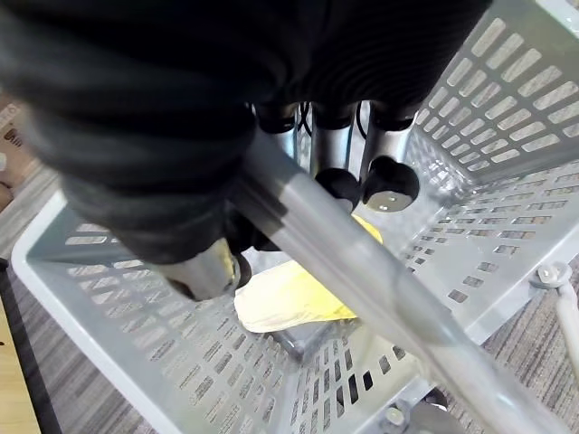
When the spot at pixel [341, 109] and the spot at pixel [373, 285] are compared by camera distance, the farther is the spot at pixel [341, 109].
Measured from the camera, the basket handle near [363, 261] is 8.0 cm away.
The z-distance from the camera to the spot at pixel [39, 62] is 3.8 cm.
From the viewpoint of this photo, the spot at pixel [219, 372] is 25.2 cm away.
The distance from the camera to the spot at pixel [301, 240] is 8.2 cm.
Seen from the camera, the spot at pixel [317, 400] lies at a depth of 25.5 cm.
